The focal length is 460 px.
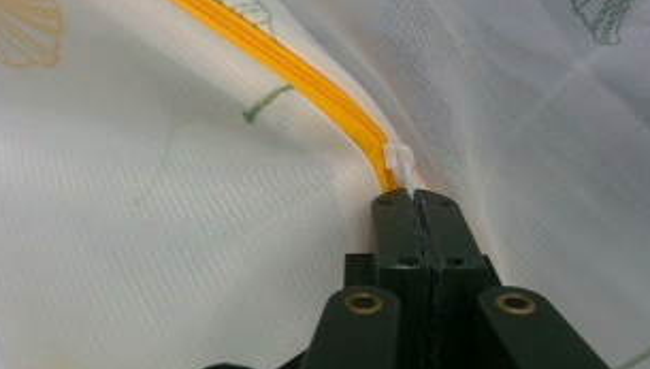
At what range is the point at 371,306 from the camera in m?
0.072

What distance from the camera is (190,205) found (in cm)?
12.8

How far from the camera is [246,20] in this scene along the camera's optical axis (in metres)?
0.144

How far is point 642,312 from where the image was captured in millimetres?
139

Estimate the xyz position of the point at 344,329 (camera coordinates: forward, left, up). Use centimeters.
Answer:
(6.5, -0.3, -2.1)

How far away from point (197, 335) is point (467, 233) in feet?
0.223

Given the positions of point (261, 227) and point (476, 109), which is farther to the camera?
point (476, 109)

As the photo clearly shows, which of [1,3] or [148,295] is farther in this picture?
[1,3]

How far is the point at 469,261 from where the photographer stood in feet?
0.264

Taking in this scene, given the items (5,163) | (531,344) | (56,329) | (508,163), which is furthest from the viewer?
(508,163)

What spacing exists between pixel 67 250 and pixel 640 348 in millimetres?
160

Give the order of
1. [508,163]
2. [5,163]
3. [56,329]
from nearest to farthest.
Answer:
[56,329], [5,163], [508,163]

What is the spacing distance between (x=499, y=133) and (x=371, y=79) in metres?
0.050

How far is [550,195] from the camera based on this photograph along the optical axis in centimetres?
15.6

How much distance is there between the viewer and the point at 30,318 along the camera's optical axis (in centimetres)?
11.5

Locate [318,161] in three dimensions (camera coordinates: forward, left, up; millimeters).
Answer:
(132, 1, 7)

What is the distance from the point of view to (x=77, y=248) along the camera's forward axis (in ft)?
0.402

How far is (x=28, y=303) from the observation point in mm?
117

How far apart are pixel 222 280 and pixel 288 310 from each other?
0.059 feet

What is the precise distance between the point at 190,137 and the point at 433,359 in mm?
94

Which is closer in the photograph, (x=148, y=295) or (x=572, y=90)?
(x=148, y=295)

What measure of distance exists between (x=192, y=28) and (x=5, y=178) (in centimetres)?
6.5

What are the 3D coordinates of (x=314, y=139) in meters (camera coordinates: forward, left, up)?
(0.133, 0.003, 0.013)
